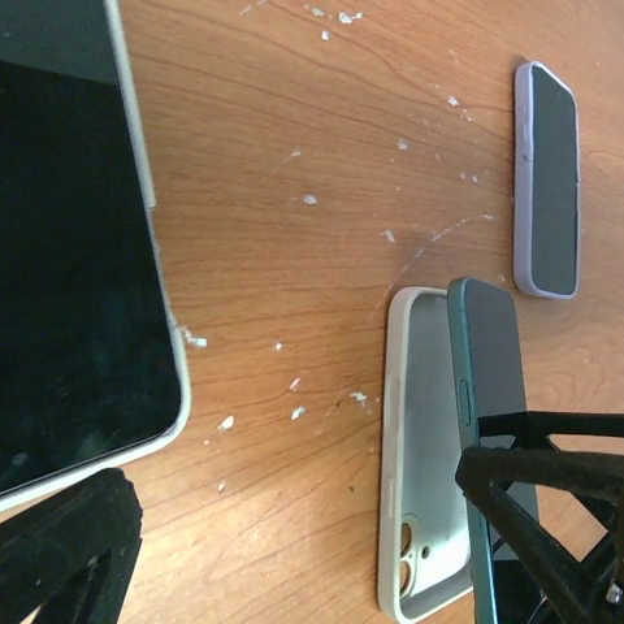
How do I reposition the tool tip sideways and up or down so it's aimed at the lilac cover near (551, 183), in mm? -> right: 117, up: 8
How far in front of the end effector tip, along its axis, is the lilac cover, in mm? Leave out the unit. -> 273
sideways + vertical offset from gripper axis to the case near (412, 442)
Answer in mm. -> right: 18, down: 84
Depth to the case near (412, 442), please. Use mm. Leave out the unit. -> 239
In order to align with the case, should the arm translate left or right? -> right
